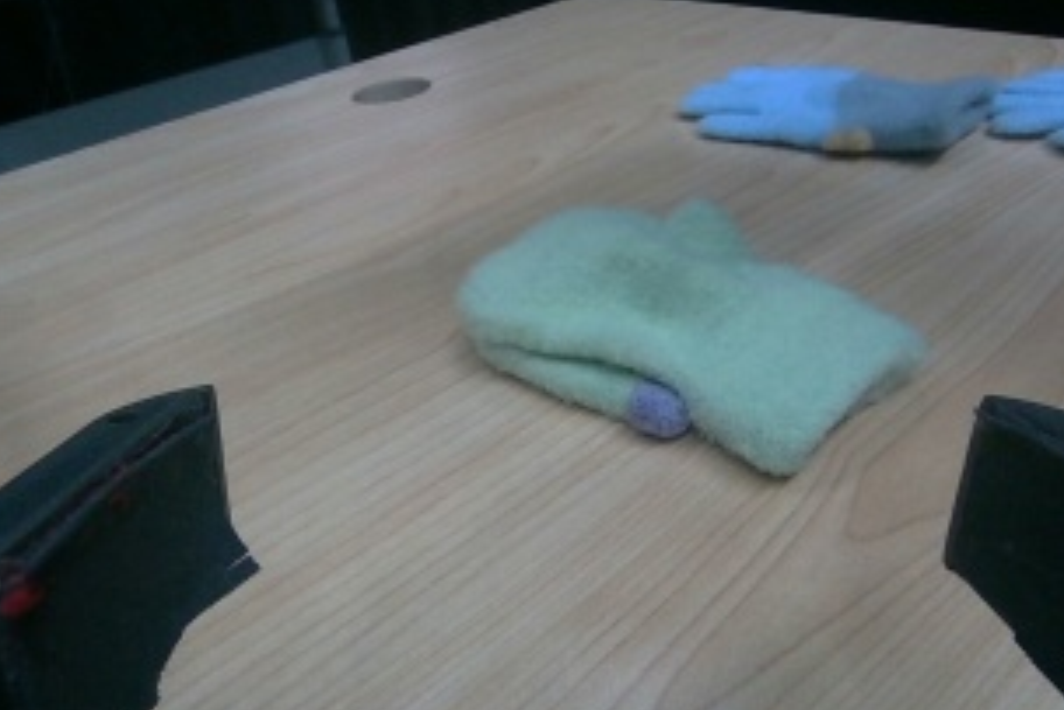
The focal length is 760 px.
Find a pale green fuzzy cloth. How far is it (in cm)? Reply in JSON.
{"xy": [628, 299], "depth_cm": 20.3}
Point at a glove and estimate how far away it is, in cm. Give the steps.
Pixel: (820, 106)
Edges: (680, 110), (985, 110)
Size in pixels = 985 - 680 = 305 px
Physical size ≈ 12.5 cm
Distance = focal length × physical size / size in pixels = 760 × 12.5 / 305 = 31.1 cm
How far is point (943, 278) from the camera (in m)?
0.23
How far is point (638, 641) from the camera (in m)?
0.14
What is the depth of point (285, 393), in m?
0.22
